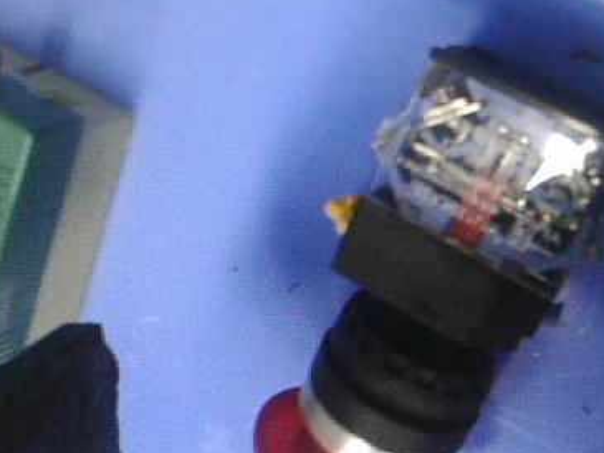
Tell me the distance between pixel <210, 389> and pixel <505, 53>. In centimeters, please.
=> Roughly 10.0 centimeters in a straight line.
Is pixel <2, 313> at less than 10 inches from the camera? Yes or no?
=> yes
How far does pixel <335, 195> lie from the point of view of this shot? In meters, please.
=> Estimated at 0.162 meters.
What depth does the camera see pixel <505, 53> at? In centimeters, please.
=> Close to 14.0 centimeters.
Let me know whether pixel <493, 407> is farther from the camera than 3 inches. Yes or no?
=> yes
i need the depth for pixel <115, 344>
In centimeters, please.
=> Maybe 19.7 centimeters.
